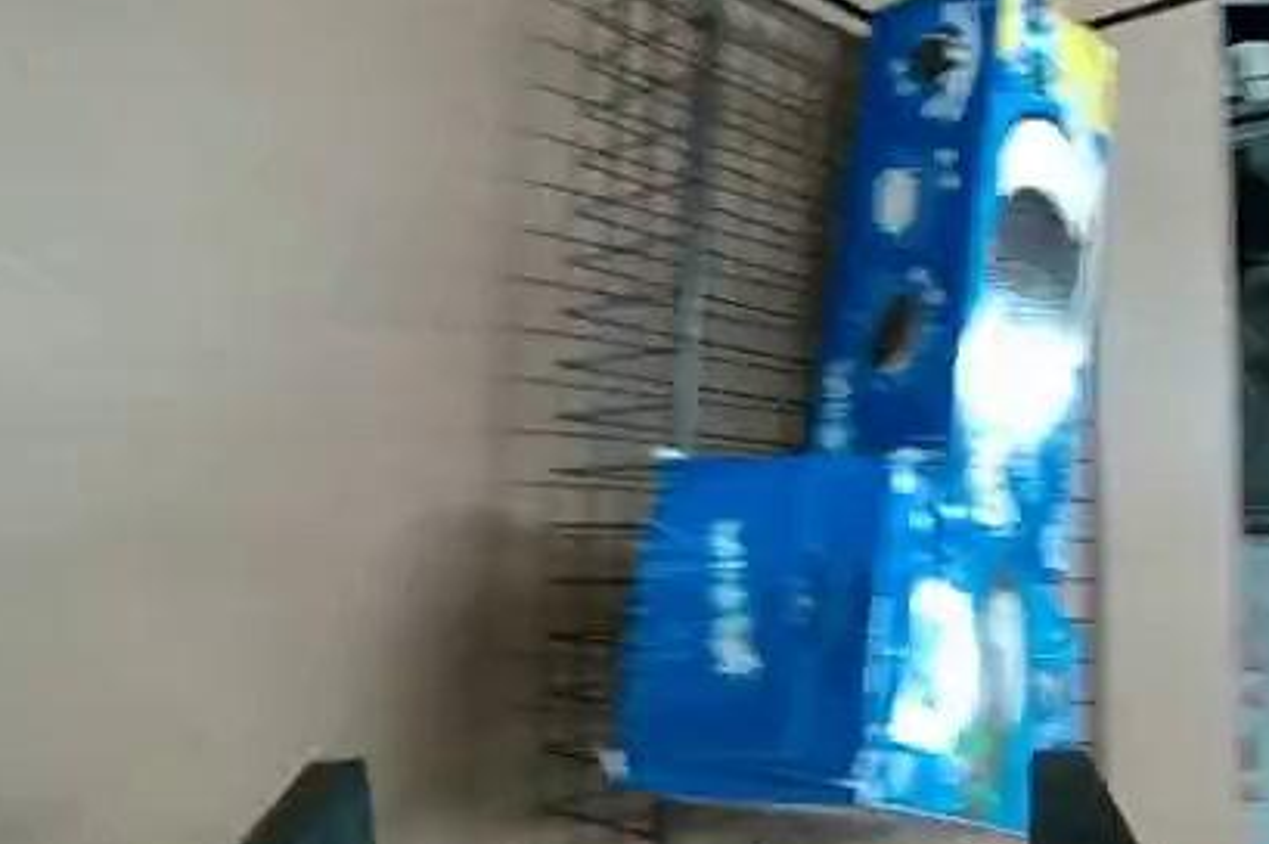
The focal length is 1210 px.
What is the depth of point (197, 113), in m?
0.24
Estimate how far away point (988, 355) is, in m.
0.33
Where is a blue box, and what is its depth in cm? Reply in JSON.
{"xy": [839, 646], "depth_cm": 21.4}
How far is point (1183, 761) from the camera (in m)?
0.52
